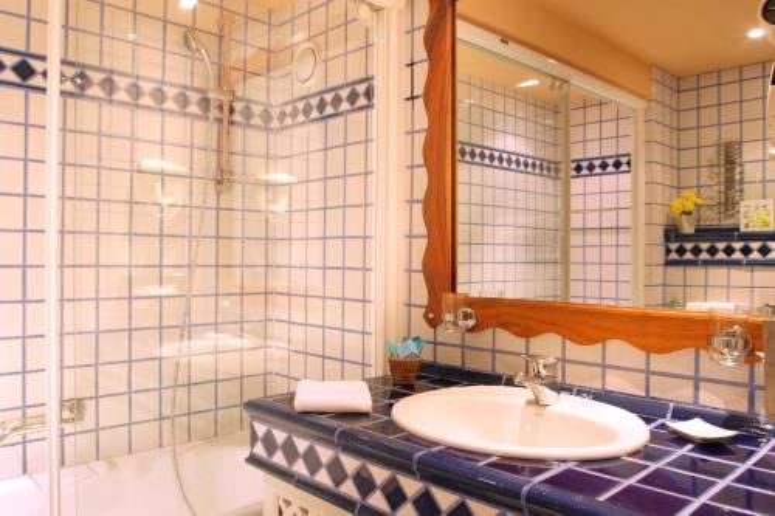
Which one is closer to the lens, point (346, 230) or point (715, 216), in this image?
point (715, 216)
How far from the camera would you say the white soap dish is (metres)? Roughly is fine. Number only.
1.4
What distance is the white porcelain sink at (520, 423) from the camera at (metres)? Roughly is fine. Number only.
1.6
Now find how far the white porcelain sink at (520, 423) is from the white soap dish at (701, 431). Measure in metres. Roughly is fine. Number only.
0.3
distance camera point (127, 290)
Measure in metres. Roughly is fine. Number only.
2.1
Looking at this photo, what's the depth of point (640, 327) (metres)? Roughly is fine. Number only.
1.6
